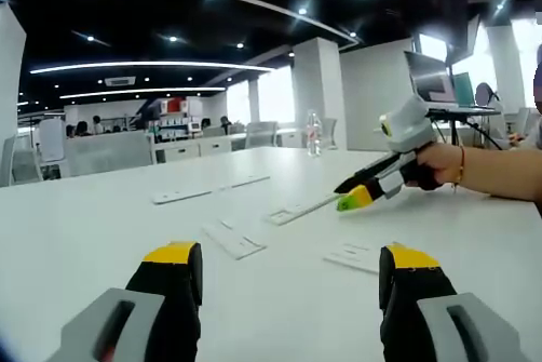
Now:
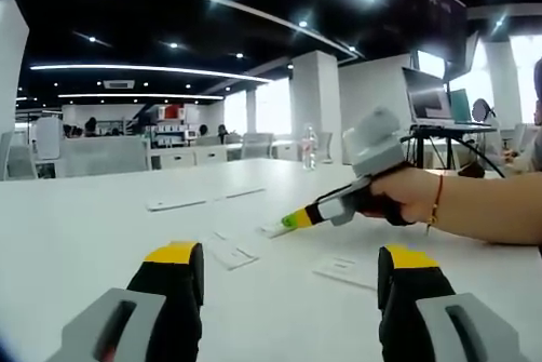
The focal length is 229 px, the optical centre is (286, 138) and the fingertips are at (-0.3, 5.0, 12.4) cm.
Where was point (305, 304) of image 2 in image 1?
[314, 291]
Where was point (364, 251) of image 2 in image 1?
[375, 235]
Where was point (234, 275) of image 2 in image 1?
[241, 264]
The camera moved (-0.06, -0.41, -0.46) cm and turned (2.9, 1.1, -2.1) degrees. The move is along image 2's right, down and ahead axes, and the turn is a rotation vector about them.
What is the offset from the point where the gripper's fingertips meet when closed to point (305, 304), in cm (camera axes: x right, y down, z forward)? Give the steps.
Same point in image 1: (314, 291)
Lens distortion: too large to triangulate
Depth by eye ≈ 15.1 cm
Right of the camera ≈ 1.6 cm
Down from the camera ≈ 13.5 cm
Offset = (right, down, depth) - fingertips = (1.6, 13.5, 15.1) - (-0.3, 5.0, 12.4) = (1.9, 8.5, 2.7) cm
Between the fingers? no
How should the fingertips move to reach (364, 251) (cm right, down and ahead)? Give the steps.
Same point in image 1: (375, 235)
Lens distortion: too large to triangulate
Depth by eye ≈ 23.2 cm
Right of the camera ≈ 9.1 cm
Down from the camera ≈ 13.1 cm
Offset = (right, down, depth) - fingertips = (9.1, 13.1, 23.2) - (-0.3, 5.0, 12.4) = (9.4, 8.1, 10.8) cm
Between the fingers? no
